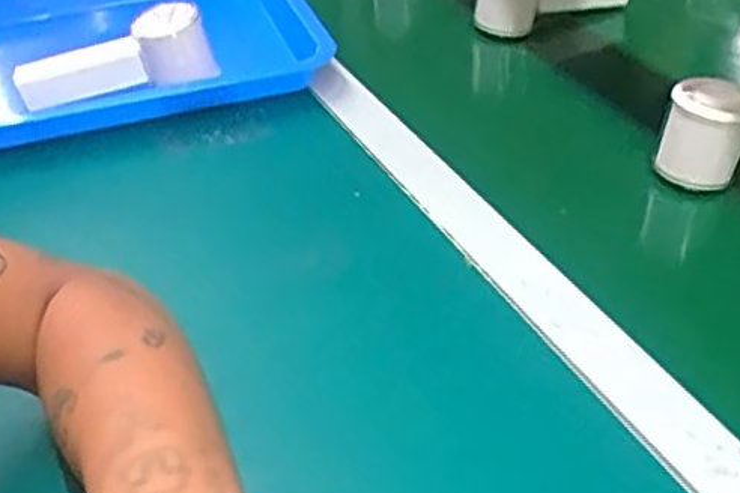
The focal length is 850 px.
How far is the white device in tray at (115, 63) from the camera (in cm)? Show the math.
Edge pixels: (12, 79), (207, 36)
Physical span ≈ 15.5 cm
Span in pixels = √((207 − 12)² + (79 − 36)²) = 200 px
Distance from the camera = focal length × physical span ÷ span in pixels = 850 × 15.5 ÷ 200 = 65.9 cm
